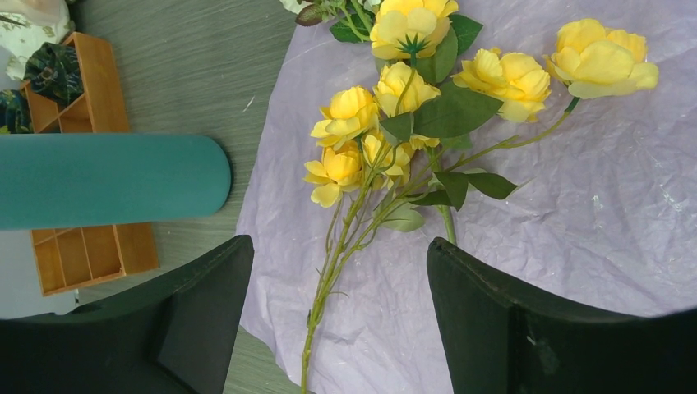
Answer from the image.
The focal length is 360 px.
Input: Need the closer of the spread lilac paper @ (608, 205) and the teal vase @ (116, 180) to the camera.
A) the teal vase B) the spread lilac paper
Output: B)
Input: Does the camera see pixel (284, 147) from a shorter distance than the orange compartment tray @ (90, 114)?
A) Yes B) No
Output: A)
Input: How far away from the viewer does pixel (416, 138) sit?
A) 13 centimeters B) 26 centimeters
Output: B)
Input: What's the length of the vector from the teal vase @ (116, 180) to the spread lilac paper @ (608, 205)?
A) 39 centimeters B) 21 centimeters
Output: A)
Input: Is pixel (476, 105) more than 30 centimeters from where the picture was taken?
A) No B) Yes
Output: A)
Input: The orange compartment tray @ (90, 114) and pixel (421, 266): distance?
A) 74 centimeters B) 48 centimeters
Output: B)
